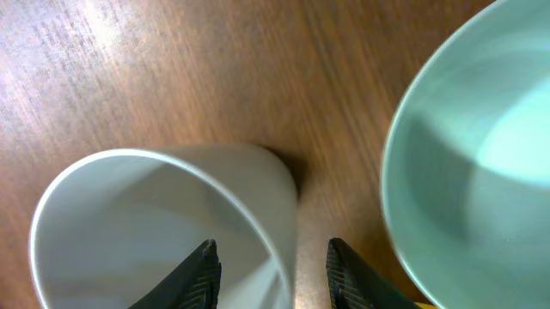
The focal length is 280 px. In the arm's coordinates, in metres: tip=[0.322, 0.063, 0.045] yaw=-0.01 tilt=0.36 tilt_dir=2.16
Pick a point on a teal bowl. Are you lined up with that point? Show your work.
Teal bowl: at (467, 164)
Where the gripper would land: (296, 201)
Error right in the image ≈ 0.080 m
Error up in the image ≈ 0.025 m
Image right, in the arm's axes = (cos(yaw), sin(yaw)) = (cos(-0.01), sin(-0.01)) = (1.000, -0.010)
Image up, in the arm's axes = (-sin(yaw), cos(yaw)) = (0.010, 1.000)
Move = error right * image right + error up * image up = 0.080 * (1.000, -0.010) + 0.025 * (0.010, 1.000) = (0.080, 0.024) m
New position = tip + move = (0.322, 0.063) + (0.080, 0.024) = (0.402, 0.087) m
Distance to move = sqrt(0.080^2 + 0.024^2) = 0.084 m
Lined up (within 0.02 m)? 0.084 >= 0.02, so no
